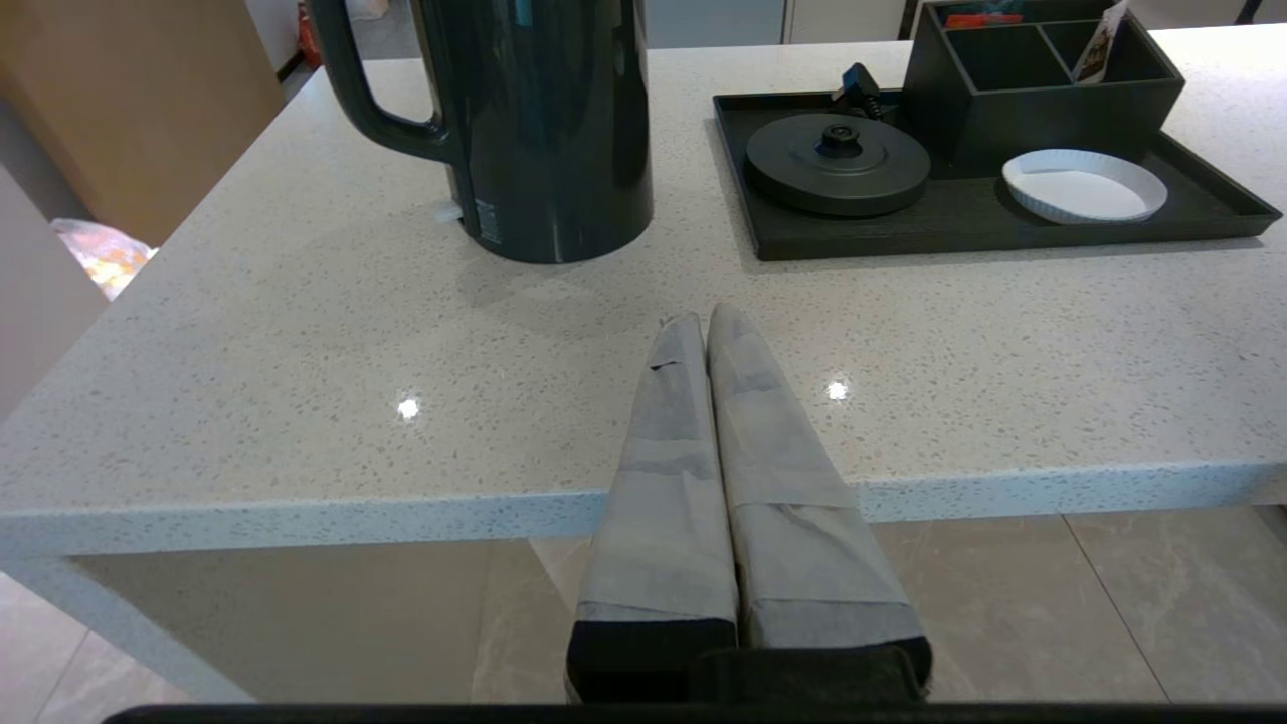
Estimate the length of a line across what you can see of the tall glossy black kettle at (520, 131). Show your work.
Actual span ~ 16.7 cm
Endpoints: (361, 131), (648, 131)
Span in the image = 648 - 361 = 287 px
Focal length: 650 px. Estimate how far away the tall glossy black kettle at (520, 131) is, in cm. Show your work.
Depth = focal length * actual span / span in the image = 650 * 16.7 / 287 = 37.8 cm
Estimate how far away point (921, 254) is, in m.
0.446
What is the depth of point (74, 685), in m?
1.095
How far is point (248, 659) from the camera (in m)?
0.470
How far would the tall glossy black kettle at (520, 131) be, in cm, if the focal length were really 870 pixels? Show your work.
Depth = focal length * actual span / span in the image = 870 * 16.7 / 287 = 50.6 cm
